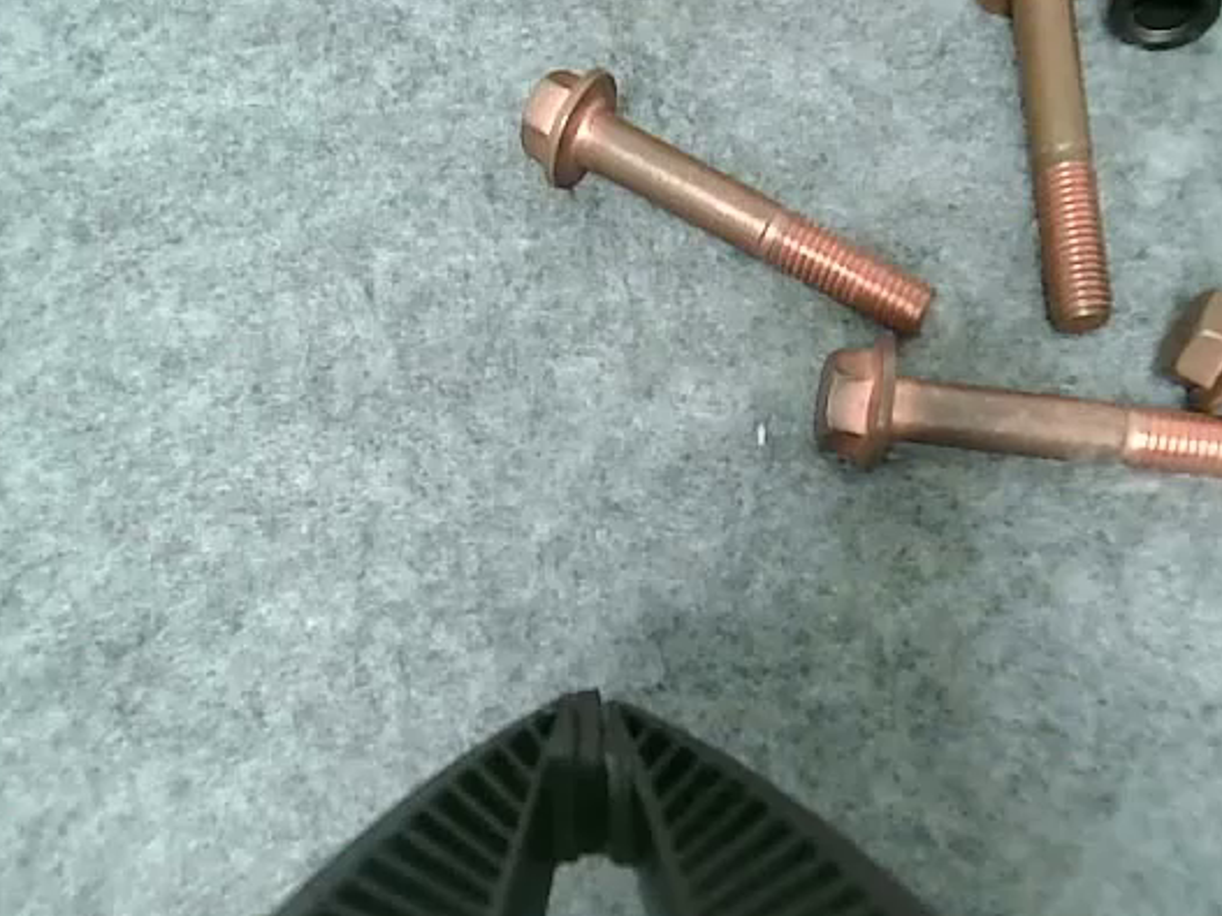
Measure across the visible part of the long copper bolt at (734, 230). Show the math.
True span ≈ 6.4 cm
Edge pixels: (531, 97), (851, 307)
Apparent span = √((851 - 531)² + (307 - 97)²) = 383 px
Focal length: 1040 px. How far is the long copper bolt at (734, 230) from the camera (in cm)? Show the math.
Depth = focal length · true span / apparent span = 1040 · 6.4 / 383 = 17.4 cm
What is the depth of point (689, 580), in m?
0.166
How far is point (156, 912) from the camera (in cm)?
15.4
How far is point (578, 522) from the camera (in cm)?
16.9
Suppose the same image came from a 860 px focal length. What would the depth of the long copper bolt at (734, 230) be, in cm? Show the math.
Depth = focal length · true span / apparent span = 860 · 6.4 / 383 = 14.4 cm
